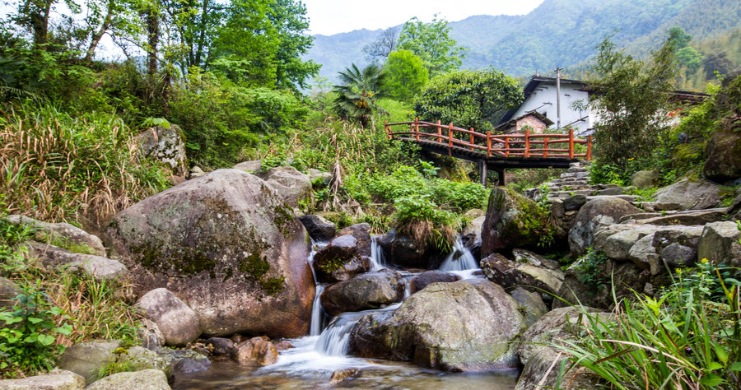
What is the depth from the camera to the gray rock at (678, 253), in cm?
366.0
